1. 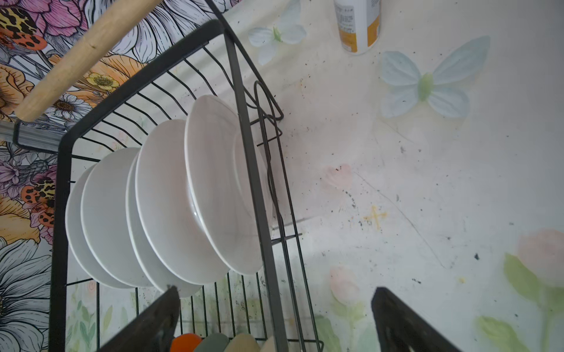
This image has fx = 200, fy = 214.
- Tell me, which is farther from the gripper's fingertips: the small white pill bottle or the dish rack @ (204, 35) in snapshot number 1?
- The small white pill bottle.
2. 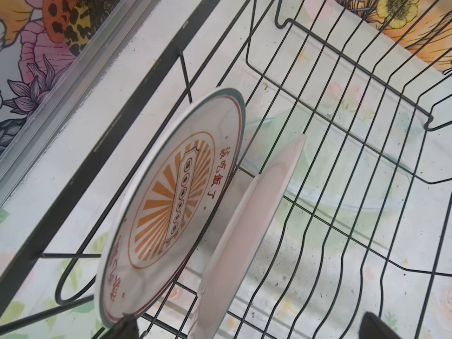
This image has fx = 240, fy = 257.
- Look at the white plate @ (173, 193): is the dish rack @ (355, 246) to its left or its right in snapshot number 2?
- Right.
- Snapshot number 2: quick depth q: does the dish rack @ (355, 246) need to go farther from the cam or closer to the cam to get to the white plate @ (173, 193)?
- Closer.
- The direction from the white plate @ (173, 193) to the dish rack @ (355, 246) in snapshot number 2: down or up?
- Down.
